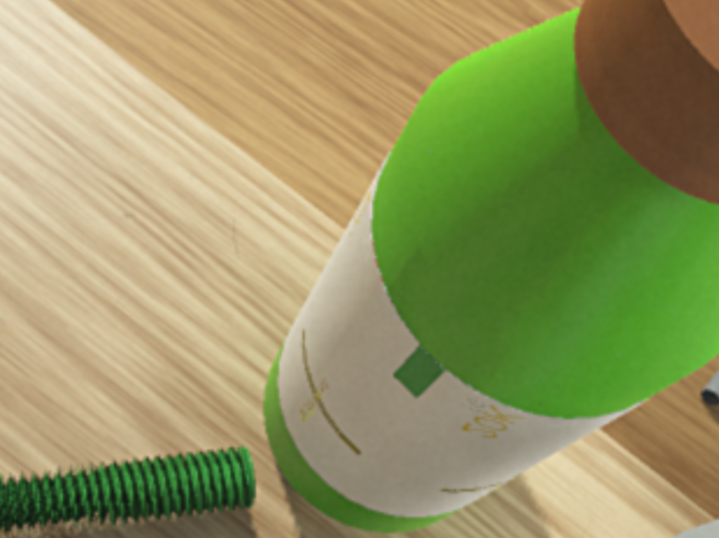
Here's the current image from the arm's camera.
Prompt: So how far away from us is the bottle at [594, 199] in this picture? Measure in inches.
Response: Approx. 3.9 inches

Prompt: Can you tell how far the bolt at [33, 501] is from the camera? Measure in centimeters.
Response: Approx. 15.3 centimeters

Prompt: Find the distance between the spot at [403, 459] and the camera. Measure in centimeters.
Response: Approx. 14.4 centimeters

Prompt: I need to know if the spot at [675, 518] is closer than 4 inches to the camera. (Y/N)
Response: N

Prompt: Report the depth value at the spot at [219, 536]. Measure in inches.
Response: Approx. 6.8 inches

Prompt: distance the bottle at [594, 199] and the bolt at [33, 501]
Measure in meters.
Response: Approx. 0.106 meters

